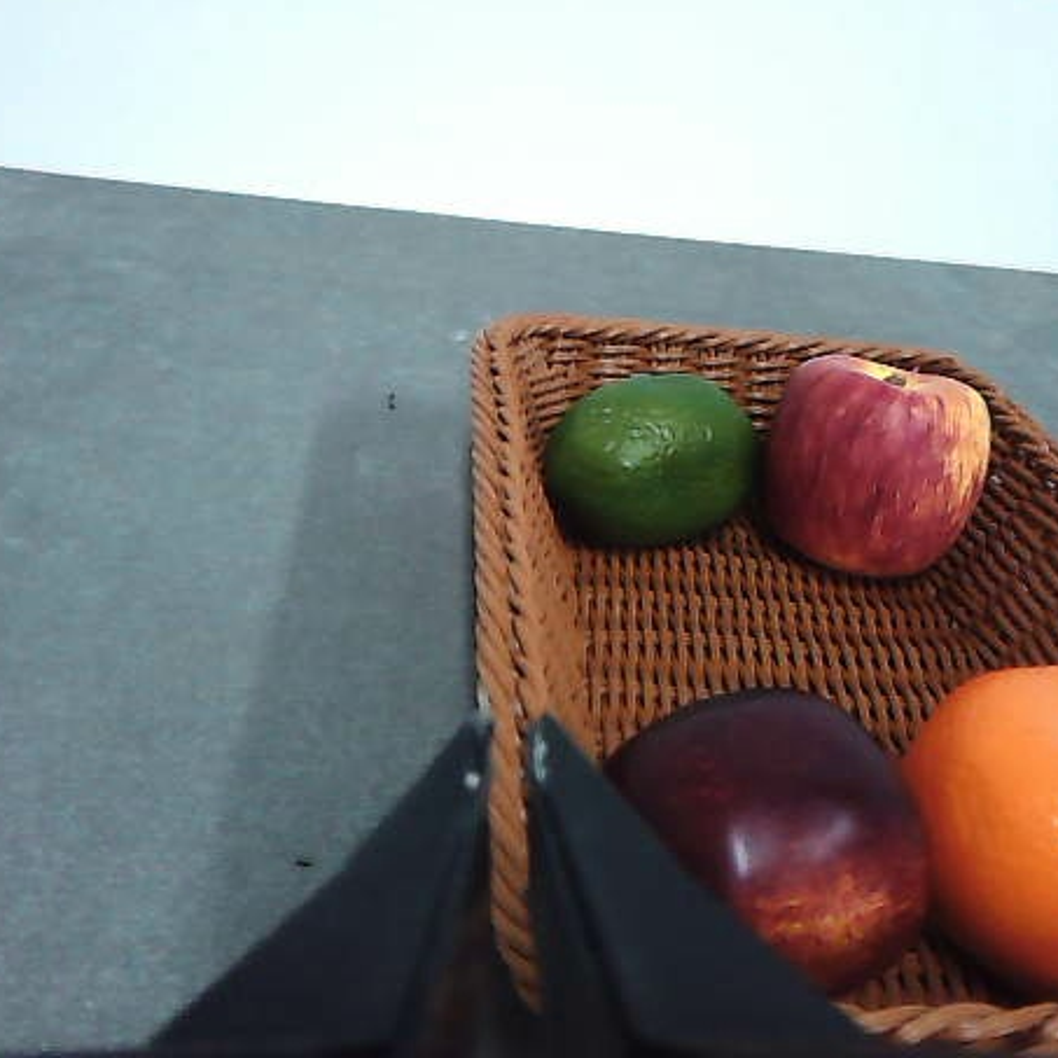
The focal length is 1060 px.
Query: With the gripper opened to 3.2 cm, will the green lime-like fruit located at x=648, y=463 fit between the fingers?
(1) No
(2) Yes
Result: 1
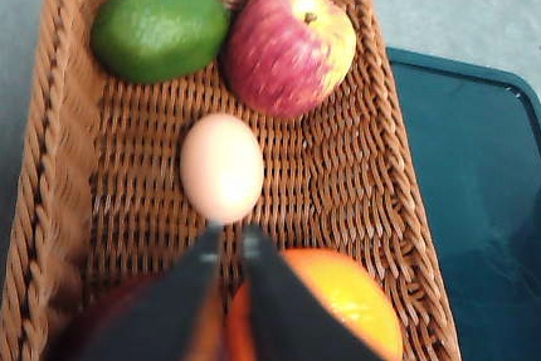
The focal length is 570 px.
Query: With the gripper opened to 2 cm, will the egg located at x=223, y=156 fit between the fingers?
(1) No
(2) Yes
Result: 1
